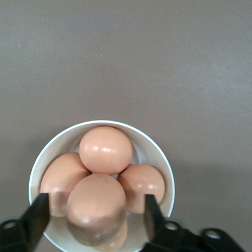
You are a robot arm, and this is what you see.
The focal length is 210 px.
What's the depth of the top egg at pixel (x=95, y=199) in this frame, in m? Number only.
0.144

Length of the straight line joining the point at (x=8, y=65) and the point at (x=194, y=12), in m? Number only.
0.191

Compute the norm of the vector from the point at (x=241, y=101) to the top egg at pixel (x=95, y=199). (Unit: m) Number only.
0.177

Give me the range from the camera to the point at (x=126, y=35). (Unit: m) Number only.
0.209

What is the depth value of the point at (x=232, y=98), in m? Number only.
0.223

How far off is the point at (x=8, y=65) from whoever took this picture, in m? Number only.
0.201

